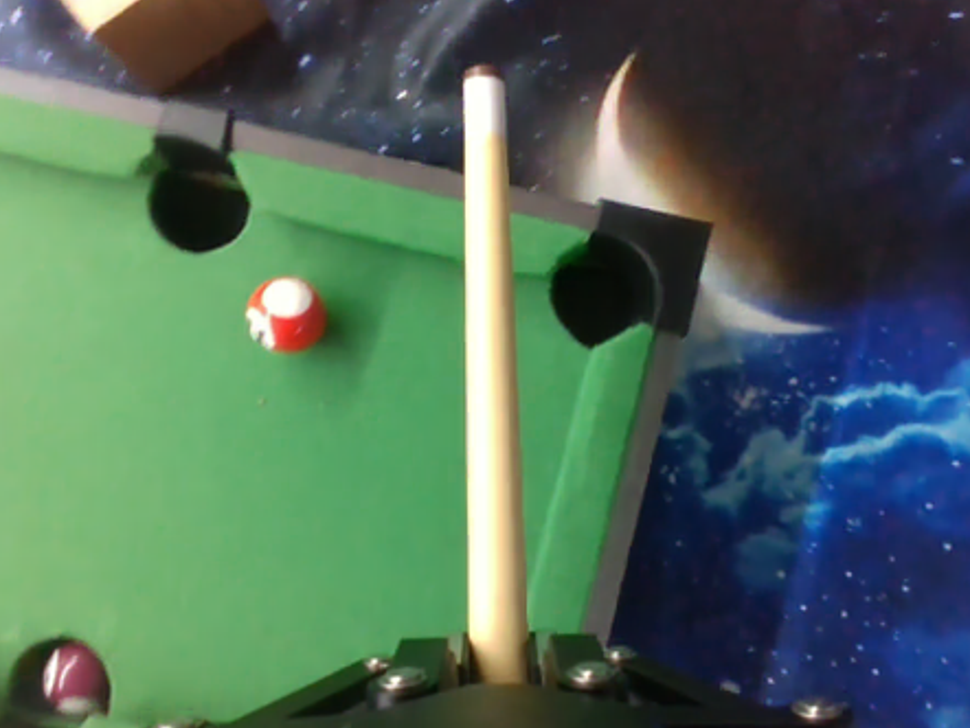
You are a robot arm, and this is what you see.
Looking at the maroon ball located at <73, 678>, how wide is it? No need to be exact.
2cm
